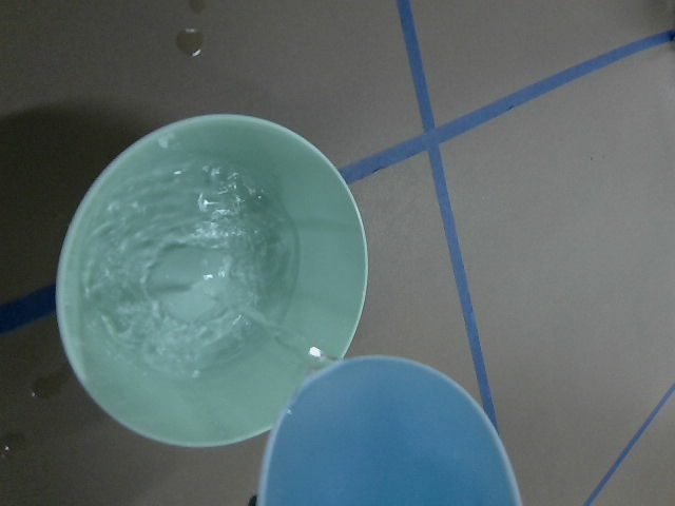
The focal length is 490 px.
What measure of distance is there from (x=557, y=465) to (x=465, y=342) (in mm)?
186

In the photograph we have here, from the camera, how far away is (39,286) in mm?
180

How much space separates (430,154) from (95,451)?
0.232 meters

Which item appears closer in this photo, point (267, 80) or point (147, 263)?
point (147, 263)

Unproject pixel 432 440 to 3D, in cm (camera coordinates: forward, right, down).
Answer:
(16.3, 3.2, 6.3)

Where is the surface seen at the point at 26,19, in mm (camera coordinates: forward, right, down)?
(171, -110, -82)

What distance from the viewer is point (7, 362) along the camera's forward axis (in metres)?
0.176

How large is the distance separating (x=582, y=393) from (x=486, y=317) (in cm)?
17.1

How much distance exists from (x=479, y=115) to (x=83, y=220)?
0.837ft

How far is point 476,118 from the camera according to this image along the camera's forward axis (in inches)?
12.52

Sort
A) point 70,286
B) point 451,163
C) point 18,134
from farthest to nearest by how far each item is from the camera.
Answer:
point 451,163, point 18,134, point 70,286

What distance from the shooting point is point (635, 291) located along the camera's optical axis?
0.484m

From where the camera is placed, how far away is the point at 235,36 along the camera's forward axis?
216mm

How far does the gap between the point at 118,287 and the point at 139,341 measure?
2.4 centimetres

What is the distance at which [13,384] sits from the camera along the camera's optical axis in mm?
178

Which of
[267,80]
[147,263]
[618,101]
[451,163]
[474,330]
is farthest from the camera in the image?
[618,101]

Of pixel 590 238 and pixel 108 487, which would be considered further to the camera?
pixel 590 238

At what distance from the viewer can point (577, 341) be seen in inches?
16.70

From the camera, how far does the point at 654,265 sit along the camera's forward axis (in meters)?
0.505

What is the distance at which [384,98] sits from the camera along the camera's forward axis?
10.65 inches

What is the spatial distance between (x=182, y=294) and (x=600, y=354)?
40.2cm

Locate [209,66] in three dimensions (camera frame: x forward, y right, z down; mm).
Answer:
(211, -56, -80)

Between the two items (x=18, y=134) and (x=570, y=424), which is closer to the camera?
(x=18, y=134)
